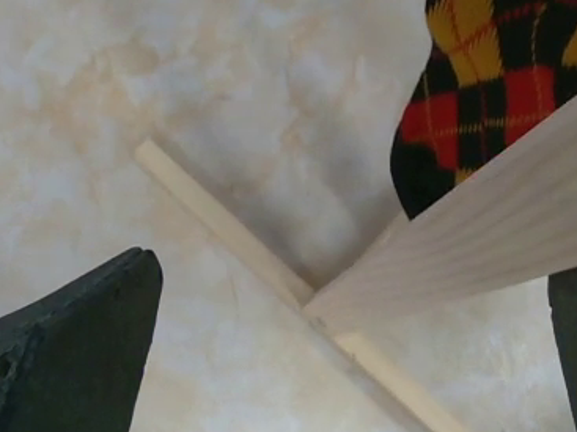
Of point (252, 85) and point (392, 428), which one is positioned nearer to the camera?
point (392, 428)

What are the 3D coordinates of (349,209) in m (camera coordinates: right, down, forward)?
(0.037, -0.004, 0.405)

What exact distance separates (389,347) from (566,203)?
283mm

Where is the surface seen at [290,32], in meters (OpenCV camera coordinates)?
(0.002, -0.116, 0.424)

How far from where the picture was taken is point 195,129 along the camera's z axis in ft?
1.325

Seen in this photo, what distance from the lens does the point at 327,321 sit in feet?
1.207

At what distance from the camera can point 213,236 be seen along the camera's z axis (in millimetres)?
392

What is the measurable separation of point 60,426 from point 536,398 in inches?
13.73

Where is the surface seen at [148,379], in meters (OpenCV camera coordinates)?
(-0.073, 0.086, 0.373)

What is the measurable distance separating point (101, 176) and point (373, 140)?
161 mm

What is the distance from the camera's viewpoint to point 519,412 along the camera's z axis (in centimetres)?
39.1

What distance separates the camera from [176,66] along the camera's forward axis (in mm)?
411

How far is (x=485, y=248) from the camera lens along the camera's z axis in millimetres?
157

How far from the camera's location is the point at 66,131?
39.5 centimetres

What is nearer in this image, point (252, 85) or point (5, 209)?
point (5, 209)

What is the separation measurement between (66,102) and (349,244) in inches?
7.17

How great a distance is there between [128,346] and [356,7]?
0.348 meters

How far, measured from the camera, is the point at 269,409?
376 millimetres

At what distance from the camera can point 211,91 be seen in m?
0.410

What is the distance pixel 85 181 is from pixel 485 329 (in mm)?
245
